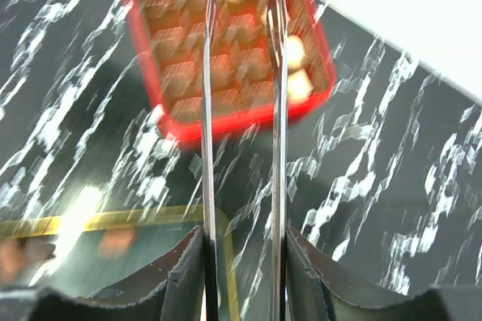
Compared with the red gridded box at x=166, y=22, which side is the black gold-rimmed rectangular tray at x=87, y=272 on in the image, left or right? left
is the red gridded box at x=166, y=22 down or up from the black gold-rimmed rectangular tray at x=87, y=272 in the photo? one word answer up
